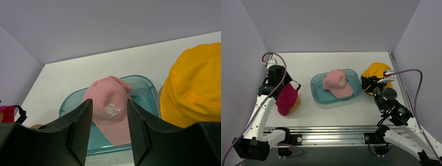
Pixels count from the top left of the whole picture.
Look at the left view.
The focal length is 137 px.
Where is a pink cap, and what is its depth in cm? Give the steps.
Pixel: (110, 103)
Edges: (105, 137), (107, 76)
Span in the image = √((107 − 105)² + (137 − 76)²) = 61 px
True span ≈ 20.7 cm
Depth = focal length × true span ÷ span in the image = 137 × 20.7 ÷ 61 = 46.5 cm
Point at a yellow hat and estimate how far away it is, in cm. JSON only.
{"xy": [193, 86], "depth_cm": 23.4}
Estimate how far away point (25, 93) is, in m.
0.868
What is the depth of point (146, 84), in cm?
46.0
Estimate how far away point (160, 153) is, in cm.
5.6
